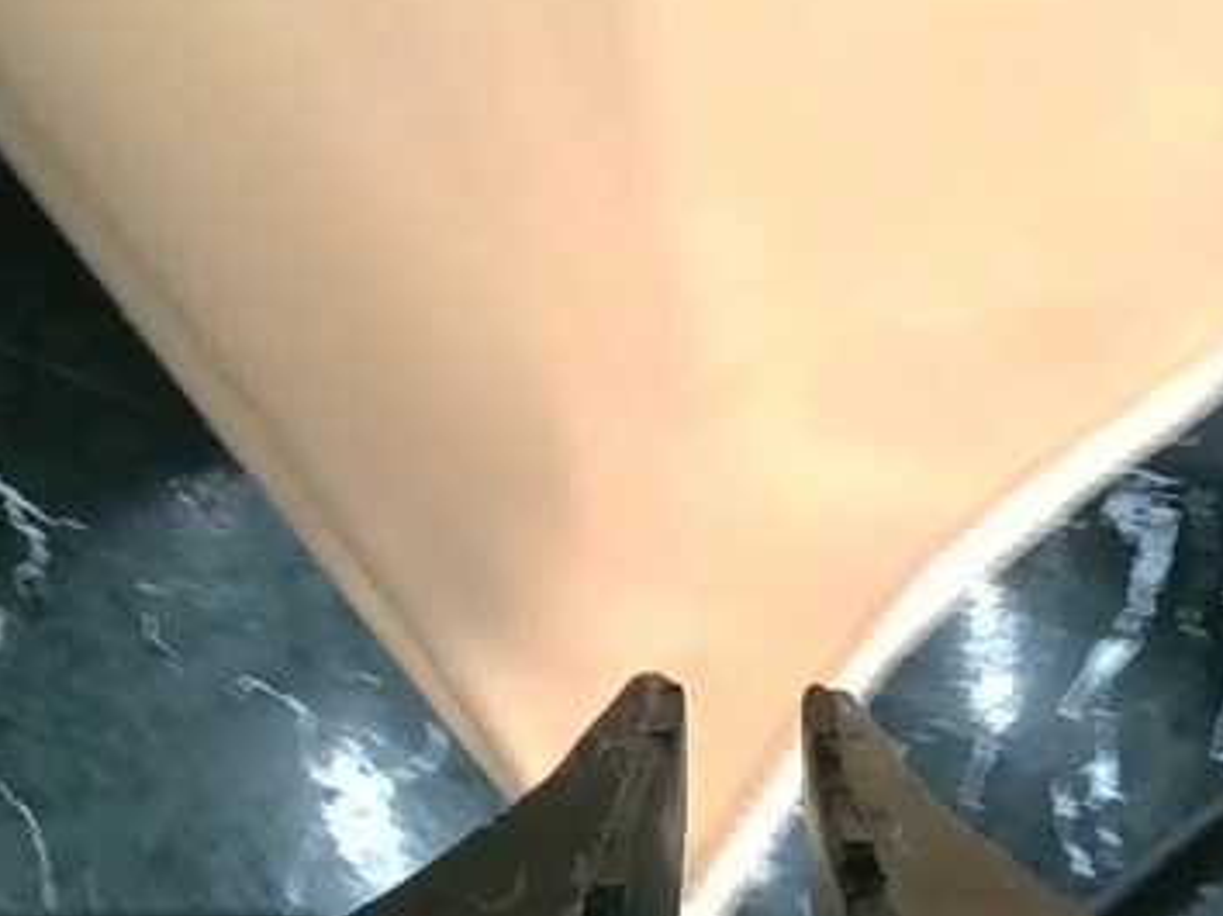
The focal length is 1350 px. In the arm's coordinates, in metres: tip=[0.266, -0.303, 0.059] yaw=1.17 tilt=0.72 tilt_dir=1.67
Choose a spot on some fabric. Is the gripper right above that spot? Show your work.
Fabric: pixel (682, 157)
Spot straight below the gripper: (534, 533)
Offset right in the picture ≈ 0.024 m
Offset up in the picture ≈ 0.047 m
Picture right, in the arm's axes = (cos(yaw), sin(yaw)) = (cos(1.17), sin(1.17)) = (0.390, 0.921)
Picture up, in the arm's axes = (-sin(yaw), cos(yaw)) = (-0.921, 0.390)
Move = offset right × picture right + offset up × picture up = 0.024 × (0.390, 0.921) + 0.047 × (-0.921, 0.390) = (-0.034, 0.040) m
Target = tip + move = (0.266, -0.303) + (-0.034, 0.040) = (0.232, -0.263) m
Length of the move = √((-0.034)² + 0.040²) = 0.052 m
Lined up (within 0.02 m)? 0.052 ≥ 0.02, so no
